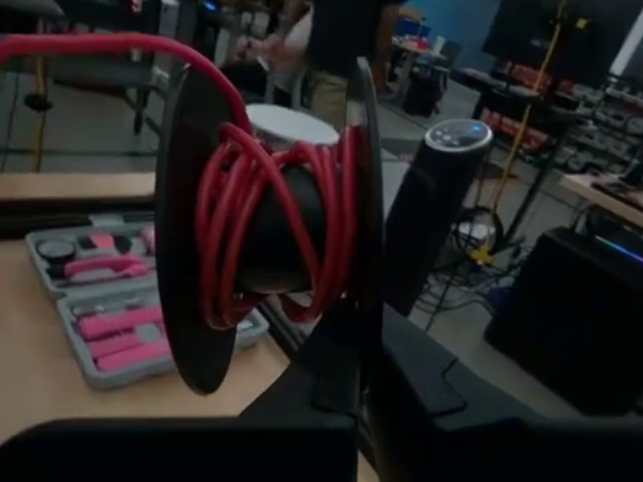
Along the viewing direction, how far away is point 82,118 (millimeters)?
2953 millimeters
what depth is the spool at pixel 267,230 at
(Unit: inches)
4.3 inches
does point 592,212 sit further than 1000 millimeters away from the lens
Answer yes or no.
yes
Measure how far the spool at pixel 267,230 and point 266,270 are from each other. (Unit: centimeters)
1.0 centimeters
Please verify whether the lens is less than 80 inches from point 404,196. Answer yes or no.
yes
